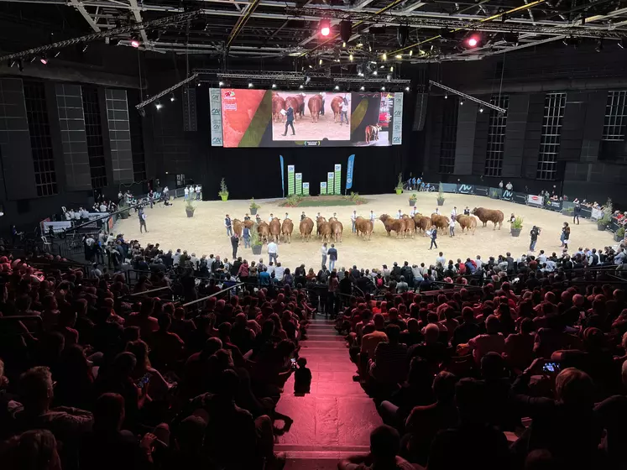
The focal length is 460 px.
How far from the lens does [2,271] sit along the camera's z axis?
33.5 ft

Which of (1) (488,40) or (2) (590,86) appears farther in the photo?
(2) (590,86)

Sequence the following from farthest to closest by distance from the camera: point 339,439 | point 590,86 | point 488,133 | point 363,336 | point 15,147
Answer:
1. point 488,133
2. point 590,86
3. point 15,147
4. point 363,336
5. point 339,439

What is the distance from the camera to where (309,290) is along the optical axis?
14.2m

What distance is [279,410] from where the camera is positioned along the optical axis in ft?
16.7

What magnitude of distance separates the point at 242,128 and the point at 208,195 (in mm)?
6066

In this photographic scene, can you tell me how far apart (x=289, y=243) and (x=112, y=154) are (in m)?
16.1

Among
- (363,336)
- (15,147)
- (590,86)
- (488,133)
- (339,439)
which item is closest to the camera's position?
(339,439)

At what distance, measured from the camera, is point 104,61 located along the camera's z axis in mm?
29594

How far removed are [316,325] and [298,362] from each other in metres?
6.38

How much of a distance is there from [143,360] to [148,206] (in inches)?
1205

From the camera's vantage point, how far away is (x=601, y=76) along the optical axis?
31281 mm

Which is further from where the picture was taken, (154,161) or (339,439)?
(154,161)

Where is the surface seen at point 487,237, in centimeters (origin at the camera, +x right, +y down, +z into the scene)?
(920, 11, 2461)

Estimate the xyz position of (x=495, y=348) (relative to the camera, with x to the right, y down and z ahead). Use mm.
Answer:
(2060, 1286, 5254)

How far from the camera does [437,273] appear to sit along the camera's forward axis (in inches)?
642

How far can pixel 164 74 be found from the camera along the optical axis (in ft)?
116

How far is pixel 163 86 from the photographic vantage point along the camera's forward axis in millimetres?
35656

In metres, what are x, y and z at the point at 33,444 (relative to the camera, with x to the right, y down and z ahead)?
(-1.44, 1.08, 2.40)

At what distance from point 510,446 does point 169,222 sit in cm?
2634

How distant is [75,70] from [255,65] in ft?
45.2

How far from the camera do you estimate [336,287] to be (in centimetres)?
1335

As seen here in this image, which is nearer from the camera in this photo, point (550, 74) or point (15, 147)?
point (15, 147)
